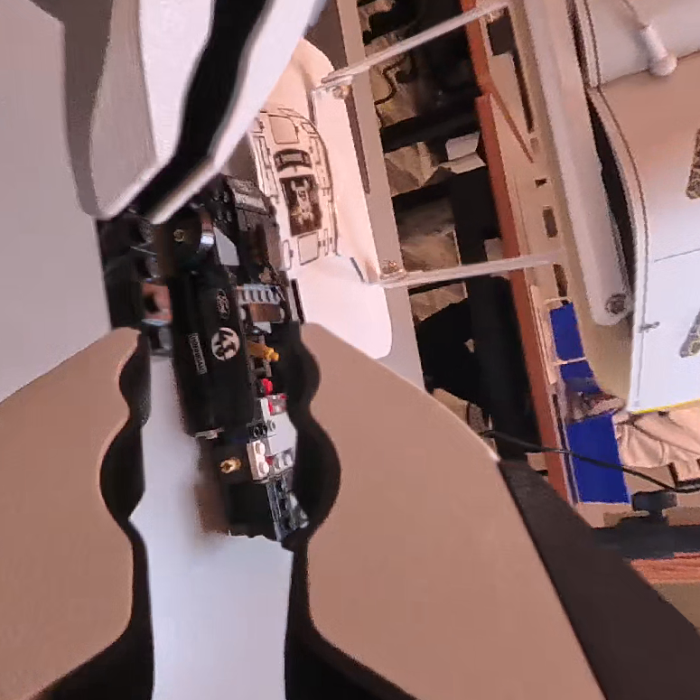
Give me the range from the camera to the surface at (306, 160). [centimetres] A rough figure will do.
The surface at (306, 160) lies at roughly 44 cm from the camera.
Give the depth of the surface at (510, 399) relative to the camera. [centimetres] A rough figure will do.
From the viewpoint of this photo, the surface at (510, 399) is 182 cm away.
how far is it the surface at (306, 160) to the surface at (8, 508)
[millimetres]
Taking depth into account, the surface at (306, 160) and the surface at (8, 508) are 378 mm apart.
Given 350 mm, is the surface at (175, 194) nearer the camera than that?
Yes
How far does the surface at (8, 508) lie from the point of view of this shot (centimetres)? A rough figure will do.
The depth of the surface at (8, 508) is 8 cm.
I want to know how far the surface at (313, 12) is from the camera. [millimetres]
Seen from the camera, the surface at (313, 12) lies at a depth of 172 mm.
